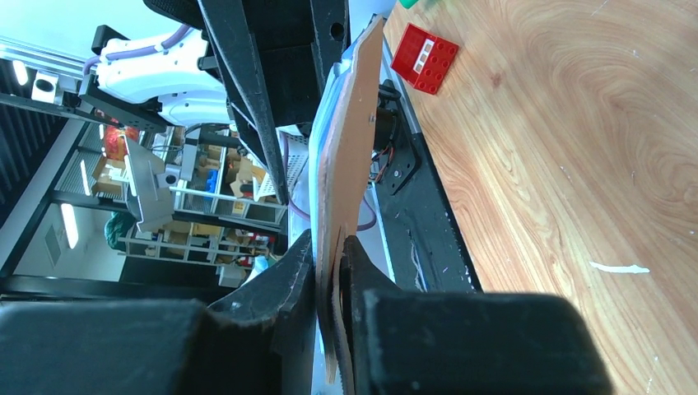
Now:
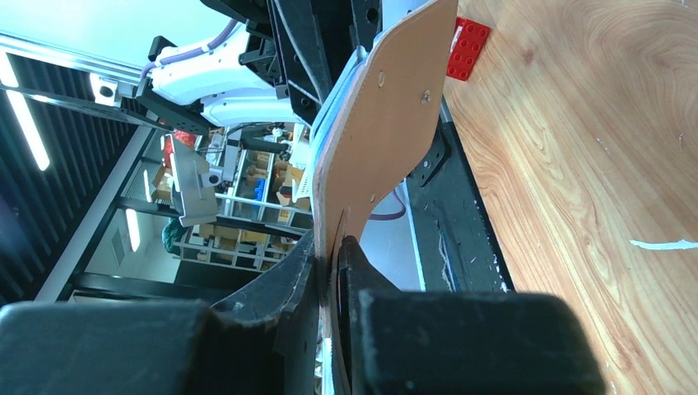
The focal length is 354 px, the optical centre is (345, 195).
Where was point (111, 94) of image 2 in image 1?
[51, 88]
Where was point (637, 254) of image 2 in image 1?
[596, 275]
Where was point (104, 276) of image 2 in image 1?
[37, 278]
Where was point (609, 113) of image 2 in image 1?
[571, 145]
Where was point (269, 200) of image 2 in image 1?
[222, 192]
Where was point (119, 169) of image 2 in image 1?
[52, 161]
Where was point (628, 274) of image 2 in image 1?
[588, 292]
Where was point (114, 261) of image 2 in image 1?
[48, 260]
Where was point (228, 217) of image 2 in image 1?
[179, 210]
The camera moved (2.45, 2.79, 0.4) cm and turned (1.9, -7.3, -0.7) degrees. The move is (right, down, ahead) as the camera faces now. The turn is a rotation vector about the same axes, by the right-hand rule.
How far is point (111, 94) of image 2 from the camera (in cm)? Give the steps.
Same point in image 1: (51, 88)
Lens distortion: small
Corrected for the turn = (51, 88) rotated by (-1.9, 7.3, 0.7) degrees = (123, 107)
Parallax in y = 107 - 94 = 13 px
Pixels from centre = 107 - 195 = -88 px
Depth = (focal length * move down - pixels from centre * move ahead) / parallax = (354 * 2.79 - (-88) * 0.4) / 13 = (987.66 - (-35.2)) / 13 = 1022.86 / 13 = 78.7 cm
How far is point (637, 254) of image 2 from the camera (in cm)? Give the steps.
Same point in image 1: (596, 275)
Lens distortion: small
Corrected for the turn = (596, 275) rotated by (-1.9, 7.3, 0.7) degrees = (672, 301)
Parallax in y = 301 - 254 = 47 px
Pixels from centre = 301 - 195 = 106 px
Depth = (focal length * move down - pixels from centre * move ahead) / parallax = (354 * 2.79 - 106 * 0.4) / 47 = (987.66 - 42.4) / 47 = 945.26 / 47 = 20.1 cm
